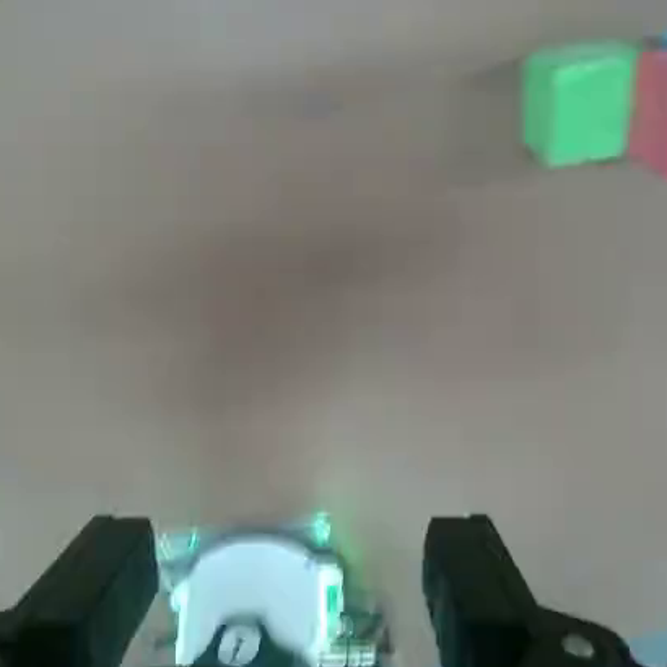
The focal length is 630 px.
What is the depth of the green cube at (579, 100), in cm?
40.8
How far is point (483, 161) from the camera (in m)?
0.464
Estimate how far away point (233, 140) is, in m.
0.446
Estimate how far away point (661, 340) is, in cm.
55.9
